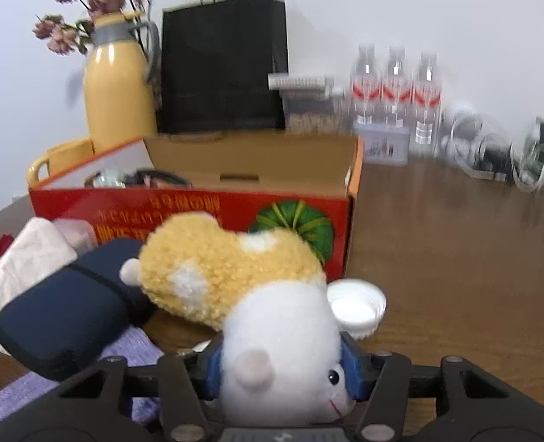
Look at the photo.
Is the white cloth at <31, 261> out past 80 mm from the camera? Yes
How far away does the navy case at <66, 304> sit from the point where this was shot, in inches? About 6.1 in.
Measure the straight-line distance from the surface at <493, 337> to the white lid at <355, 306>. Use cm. approx 10.2 cm
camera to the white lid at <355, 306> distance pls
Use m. Looks like 0.184 m.
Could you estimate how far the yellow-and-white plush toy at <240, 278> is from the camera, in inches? Roughly 5.6 in from the viewpoint.
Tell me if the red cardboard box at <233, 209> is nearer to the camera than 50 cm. Yes
